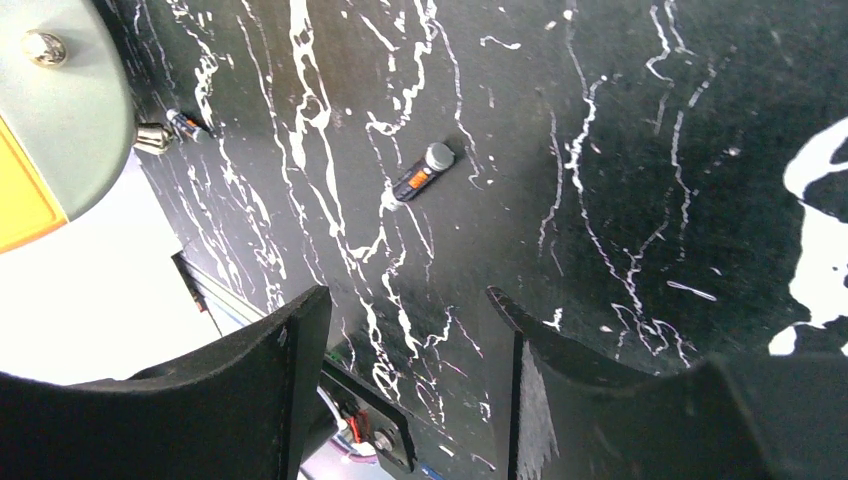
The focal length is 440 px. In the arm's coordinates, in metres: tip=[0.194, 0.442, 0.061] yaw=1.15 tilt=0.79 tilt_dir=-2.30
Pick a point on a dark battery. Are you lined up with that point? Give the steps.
Dark battery: pixel (420, 174)
Spot straight below the gripper: (478, 240)
Error right in the image: about -0.022 m
Error up in the image: about 0.026 m
Image right, in the arm's axes = (cos(yaw), sin(yaw)) = (cos(1.15), sin(1.15)) = (0.408, 0.913)
Image up, in the arm's axes = (-sin(yaw), cos(yaw)) = (-0.913, 0.408)
Move = error right * image right + error up * image up = -0.022 * (0.408, 0.913) + 0.026 * (-0.913, 0.408) = (-0.033, -0.009) m
Target = tip + move = (0.194, 0.442) + (-0.033, -0.009) = (0.161, 0.433) m
Length of the move = sqrt((-0.033)^2 + (-0.009)^2) = 0.034 m
Lined up (within 0.02 m)? 0.034 >= 0.02, so no
